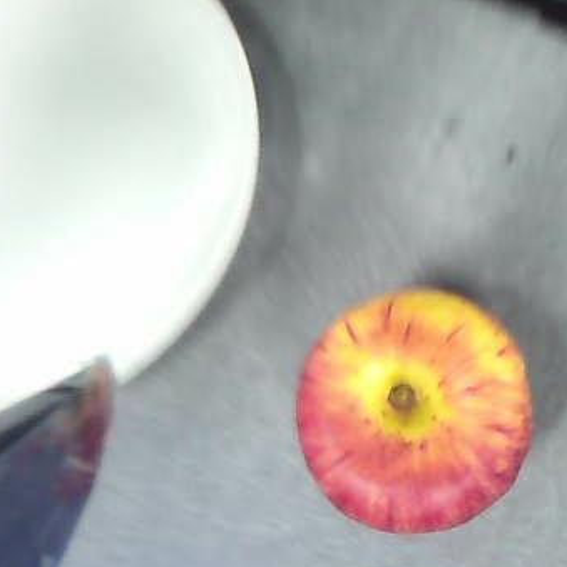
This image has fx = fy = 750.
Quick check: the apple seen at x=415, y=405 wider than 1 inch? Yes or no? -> Yes.
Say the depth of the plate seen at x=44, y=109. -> About 30.1 centimeters.
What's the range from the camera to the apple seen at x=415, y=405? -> Roughly 20.6 centimeters.
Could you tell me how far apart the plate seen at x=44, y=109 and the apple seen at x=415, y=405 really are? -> Close to 19.6 centimeters.
